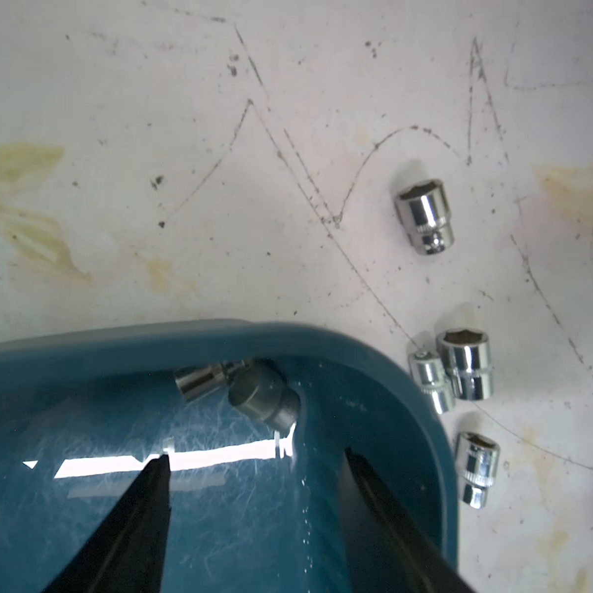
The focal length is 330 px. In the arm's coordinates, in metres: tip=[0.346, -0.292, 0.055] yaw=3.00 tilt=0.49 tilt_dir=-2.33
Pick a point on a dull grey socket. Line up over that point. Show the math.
Dull grey socket: at (263, 398)
Going straight down, the gripper lands at: (228, 418)
Error right in the picture ≈ 0.009 m
Error up in the picture ≈ 0.012 m
Picture right, in the arm's axes = (cos(yaw), sin(yaw)) = (cos(3.00), sin(3.00)) = (-0.990, 0.141)
Picture up, in the arm's axes = (-sin(yaw), cos(yaw)) = (-0.141, -0.990)
Move = error right * picture right + error up * picture up = 0.009 * (-0.990, 0.141) + 0.012 * (-0.141, -0.990) = (-0.011, -0.011) m
New position = tip + move = (0.346, -0.292) + (-0.011, -0.011) = (0.335, -0.303) m
Distance to move = sqrt((-0.011)^2 + (-0.011)^2) = 0.016 m
Lined up to begin with (within 0.02 m)? 0.016 < 0.02, so yes
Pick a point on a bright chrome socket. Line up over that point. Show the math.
Bright chrome socket: at (204, 382)
Going straight down, the gripper lands at: (228, 418)
Error right in the picture ≈ -0.009 m
Error up in the picture ≈ 0.016 m
Picture right, in the arm's axes = (cos(yaw), sin(yaw)) = (cos(3.00), sin(3.00)) = (-0.990, 0.141)
Picture up, in the arm's axes = (-sin(yaw), cos(yaw)) = (-0.141, -0.990)
Move = error right * picture right + error up * picture up = -0.009 * (-0.990, 0.141) + 0.016 * (-0.141, -0.990) = (0.007, -0.017) m
New position = tip + move = (0.346, -0.292) + (0.007, -0.017) = (0.353, -0.309) m
Distance to move = sqrt(0.007^2 + (-0.017)^2) = 0.018 m
Lined up to begin with (within 0.02 m)? 0.018 < 0.02, so yes
